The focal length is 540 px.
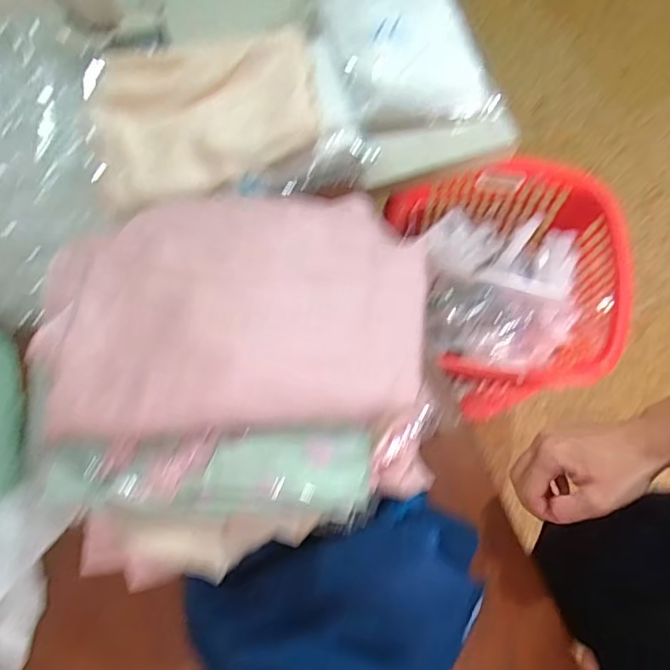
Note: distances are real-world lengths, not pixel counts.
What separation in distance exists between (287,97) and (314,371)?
1.315 feet

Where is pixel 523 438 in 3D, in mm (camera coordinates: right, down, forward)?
(469, 257, 1336)

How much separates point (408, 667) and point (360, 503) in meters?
0.208

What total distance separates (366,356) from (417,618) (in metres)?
0.271

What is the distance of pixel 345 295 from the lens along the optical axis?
440mm

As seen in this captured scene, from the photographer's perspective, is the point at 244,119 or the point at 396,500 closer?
the point at 396,500

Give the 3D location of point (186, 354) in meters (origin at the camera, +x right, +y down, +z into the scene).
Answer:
(-0.110, 0.014, 0.397)

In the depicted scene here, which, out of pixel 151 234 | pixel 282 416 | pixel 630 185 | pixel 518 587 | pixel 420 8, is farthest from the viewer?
pixel 630 185

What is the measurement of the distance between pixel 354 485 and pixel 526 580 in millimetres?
256

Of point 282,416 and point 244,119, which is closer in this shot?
point 282,416

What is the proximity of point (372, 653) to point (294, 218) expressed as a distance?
40.0cm

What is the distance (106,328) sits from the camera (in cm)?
40.8

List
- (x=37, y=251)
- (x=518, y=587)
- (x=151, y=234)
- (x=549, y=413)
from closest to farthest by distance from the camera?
(x=151, y=234) → (x=518, y=587) → (x=37, y=251) → (x=549, y=413)

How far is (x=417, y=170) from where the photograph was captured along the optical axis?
2.553 ft

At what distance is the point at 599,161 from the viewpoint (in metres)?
1.802

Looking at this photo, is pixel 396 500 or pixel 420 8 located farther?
pixel 420 8

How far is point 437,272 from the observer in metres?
1.022

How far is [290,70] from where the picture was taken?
0.662 metres

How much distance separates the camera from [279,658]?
0.488 meters

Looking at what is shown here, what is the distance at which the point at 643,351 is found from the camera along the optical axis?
1.429m

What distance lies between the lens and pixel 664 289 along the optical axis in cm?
152.2

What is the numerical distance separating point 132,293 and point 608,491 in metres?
0.421

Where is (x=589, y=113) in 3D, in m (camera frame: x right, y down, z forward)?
(0.847, -0.737, 1.787)
